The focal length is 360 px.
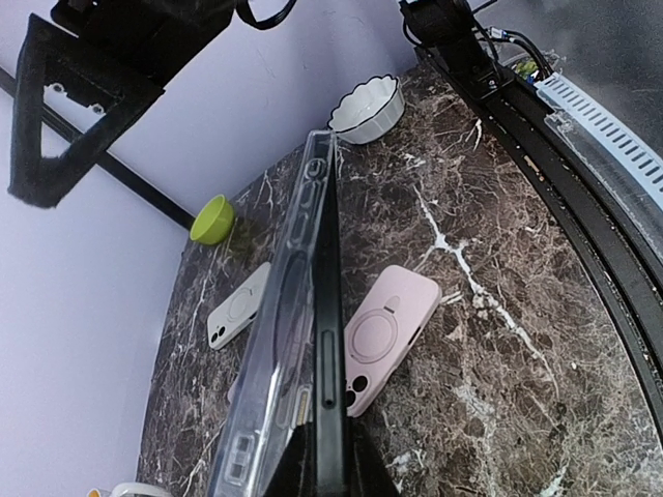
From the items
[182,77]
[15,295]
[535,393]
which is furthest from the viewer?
[182,77]

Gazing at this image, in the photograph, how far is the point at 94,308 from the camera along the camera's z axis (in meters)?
0.62

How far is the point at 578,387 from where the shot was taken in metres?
0.19

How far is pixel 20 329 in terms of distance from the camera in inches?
18.32

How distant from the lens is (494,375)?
0.24 metres

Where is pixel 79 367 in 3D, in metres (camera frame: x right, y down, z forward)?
(-0.456, 0.220, 0.532)

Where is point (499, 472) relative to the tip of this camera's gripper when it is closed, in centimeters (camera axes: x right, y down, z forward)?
(12.4, 10.6, 10.6)

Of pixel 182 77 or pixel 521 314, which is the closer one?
pixel 521 314

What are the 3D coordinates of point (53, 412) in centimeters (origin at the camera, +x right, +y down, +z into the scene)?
(-46.8, 28.3, 44.8)

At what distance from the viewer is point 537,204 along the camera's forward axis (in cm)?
29.4

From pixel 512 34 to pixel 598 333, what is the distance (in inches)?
18.45

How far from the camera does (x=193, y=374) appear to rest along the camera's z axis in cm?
52.3

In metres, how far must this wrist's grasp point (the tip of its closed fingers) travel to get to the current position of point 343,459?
0.02

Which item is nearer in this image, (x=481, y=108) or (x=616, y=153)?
(x=616, y=153)

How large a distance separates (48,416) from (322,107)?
32.40 inches

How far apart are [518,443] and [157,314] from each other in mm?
752

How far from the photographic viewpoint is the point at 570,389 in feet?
0.65

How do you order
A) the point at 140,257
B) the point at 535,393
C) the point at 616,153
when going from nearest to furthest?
the point at 535,393 < the point at 616,153 < the point at 140,257

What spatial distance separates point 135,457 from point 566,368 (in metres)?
0.69

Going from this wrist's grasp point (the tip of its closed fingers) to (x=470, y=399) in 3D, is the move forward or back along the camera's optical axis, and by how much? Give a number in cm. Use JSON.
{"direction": "forward", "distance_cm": 15.4}

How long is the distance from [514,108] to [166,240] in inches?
32.78

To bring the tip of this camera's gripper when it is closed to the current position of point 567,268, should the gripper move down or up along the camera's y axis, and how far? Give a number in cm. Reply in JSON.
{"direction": "up", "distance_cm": 3.8}

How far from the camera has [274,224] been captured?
1.981ft

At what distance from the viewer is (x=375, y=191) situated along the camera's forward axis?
47.0 cm

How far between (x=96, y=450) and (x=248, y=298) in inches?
16.28

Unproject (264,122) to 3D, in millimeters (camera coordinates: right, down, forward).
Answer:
(-133, -288, 767)

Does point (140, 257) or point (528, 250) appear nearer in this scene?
point (528, 250)
